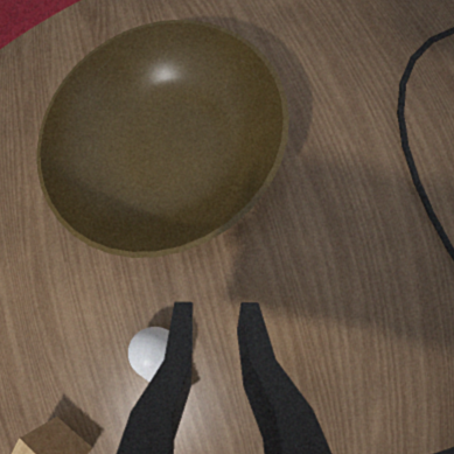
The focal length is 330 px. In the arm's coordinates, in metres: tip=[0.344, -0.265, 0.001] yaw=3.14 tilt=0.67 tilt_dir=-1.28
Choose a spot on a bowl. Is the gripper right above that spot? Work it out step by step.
Bowl: at (162, 138)
Where the gripper would land, going straight down: (231, 305)
Gap right in the picture ≈ -0.043 m
Gap up in the picture ≈ 0.106 m
Picture right, in the arm's axes = (cos(yaw), sin(yaw)) = (cos(3.14), sin(3.14)) = (-1.000, 0.002)
Picture up, in the arm's axes = (-sin(yaw), cos(yaw)) = (-0.002, -1.000)
Move = gap right × picture right + gap up × picture up = -0.043 × (-1.000, 0.002) + 0.106 × (-0.002, -1.000) = (0.043, -0.106) m
New position = tip + move = (0.344, -0.265) + (0.043, -0.106) = (0.387, -0.371) m
Distance to move = √(0.043² + (-0.106)²) = 0.114 m
Lined up (within 0.02 m)? 0.114 ≥ 0.02, so no
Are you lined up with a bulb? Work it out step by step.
Bulb: at (147, 350)
Where the gripper would land, going straight down: (231, 305)
Gap right in the picture ≈ -0.041 m
Gap up in the picture ≈ -0.023 m
Picture right, in the arm's axes = (cos(yaw), sin(yaw)) = (cos(3.14), sin(3.14)) = (-1.000, 0.002)
Picture up, in the arm's axes = (-sin(yaw), cos(yaw)) = (-0.002, -1.000)
Move = gap right × picture right + gap up × picture up = -0.041 × (-1.000, 0.002) + (-0.023) × (-0.002, -1.000) = (0.041, 0.023) m
New position = tip + move = (0.344, -0.265) + (0.041, 0.023) = (0.385, -0.242) m
Distance to move = √(0.041² + 0.023²) = 0.047 m
Lined up (within 0.02 m)? 0.047 ≥ 0.02, so no
